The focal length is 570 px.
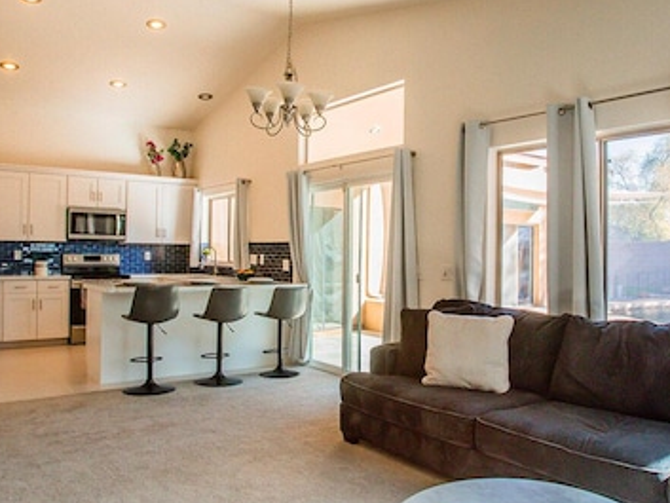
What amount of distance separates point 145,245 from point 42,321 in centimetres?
173

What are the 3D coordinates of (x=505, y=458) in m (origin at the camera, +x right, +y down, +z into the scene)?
(0.85, 1.02, 2.78)

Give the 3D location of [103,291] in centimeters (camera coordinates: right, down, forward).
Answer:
(-210, 36, 537)

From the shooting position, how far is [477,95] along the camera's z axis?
4487mm

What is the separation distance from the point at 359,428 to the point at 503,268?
1.69 meters

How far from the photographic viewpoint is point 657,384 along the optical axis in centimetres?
284

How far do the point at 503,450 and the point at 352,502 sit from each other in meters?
0.82

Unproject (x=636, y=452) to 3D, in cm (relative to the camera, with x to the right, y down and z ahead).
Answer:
(127, 84, 234)

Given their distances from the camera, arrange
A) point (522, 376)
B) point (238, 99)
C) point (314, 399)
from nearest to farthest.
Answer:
1. point (522, 376)
2. point (314, 399)
3. point (238, 99)

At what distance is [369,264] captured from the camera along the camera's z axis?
6.22 m

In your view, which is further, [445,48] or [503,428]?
[445,48]

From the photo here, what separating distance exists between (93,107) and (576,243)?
23.0ft

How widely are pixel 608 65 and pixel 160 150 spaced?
694 cm

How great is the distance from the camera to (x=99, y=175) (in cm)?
816

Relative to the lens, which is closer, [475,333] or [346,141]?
[475,333]

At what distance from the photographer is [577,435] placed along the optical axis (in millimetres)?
2559

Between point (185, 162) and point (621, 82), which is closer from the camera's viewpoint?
point (621, 82)

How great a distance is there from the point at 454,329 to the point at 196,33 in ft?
15.0

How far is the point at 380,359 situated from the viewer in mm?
4023

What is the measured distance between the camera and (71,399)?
503 centimetres

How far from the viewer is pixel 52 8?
5719 mm

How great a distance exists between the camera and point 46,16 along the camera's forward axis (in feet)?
19.2

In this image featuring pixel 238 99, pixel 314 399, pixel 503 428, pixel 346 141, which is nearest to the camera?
pixel 503 428
